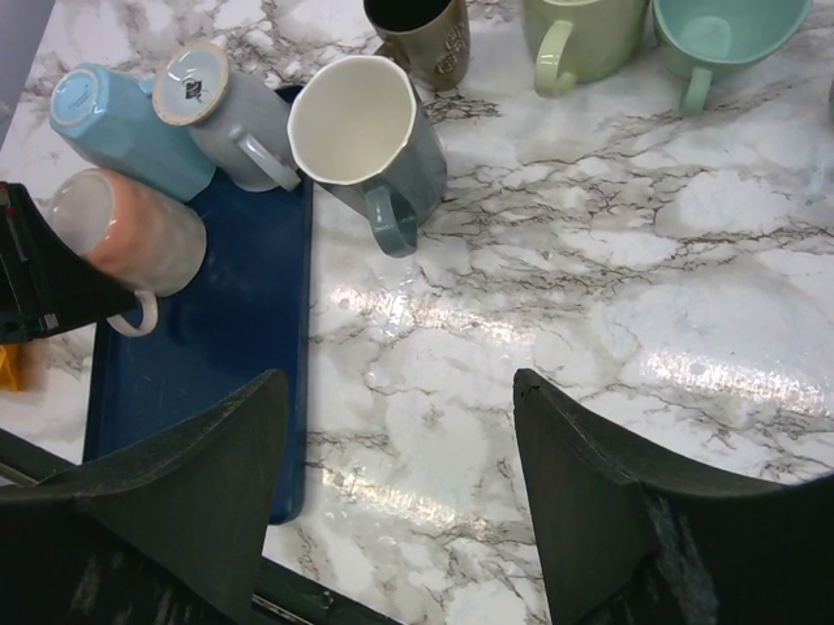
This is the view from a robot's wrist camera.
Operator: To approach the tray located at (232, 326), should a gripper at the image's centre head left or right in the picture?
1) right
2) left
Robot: 2) left
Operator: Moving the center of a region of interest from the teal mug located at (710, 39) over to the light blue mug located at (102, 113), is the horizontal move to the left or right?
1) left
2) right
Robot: 1) left
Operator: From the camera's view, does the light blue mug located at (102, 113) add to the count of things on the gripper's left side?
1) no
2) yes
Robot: 2) yes
